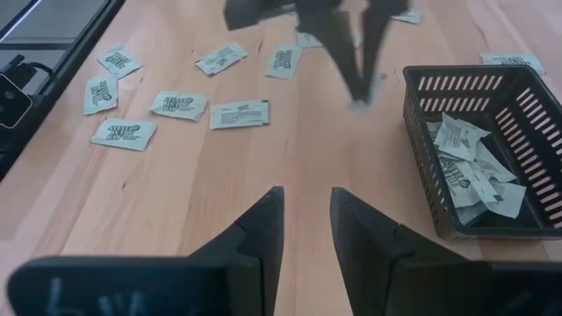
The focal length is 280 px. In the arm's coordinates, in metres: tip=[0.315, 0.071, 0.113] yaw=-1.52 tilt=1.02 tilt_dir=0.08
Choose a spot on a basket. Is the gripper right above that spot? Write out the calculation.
Basket: pixel (498, 96)
Where the gripper would land: (303, 288)
Offset right in the picture ≈ 0.195 m
Offset up in the picture ≈ 0.162 m
Picture right, in the arm's axes = (cos(yaw), sin(yaw)) = (cos(-1.52), sin(-1.52)) = (0.051, -0.999)
Picture up, in the arm's axes = (-sin(yaw), cos(yaw)) = (0.999, 0.051)
Move = offset right × picture right + offset up × picture up = 0.195 × (0.051, -0.999) + 0.162 × (0.999, 0.051) = (0.172, -0.187) m
Target = tip + move = (0.315, 0.071) + (0.172, -0.187) = (0.487, -0.116) m
Length of the move = √(0.172² + (-0.187)²) = 0.254 m
Lined up (within 0.02 m)? 0.254 ≥ 0.02, so no
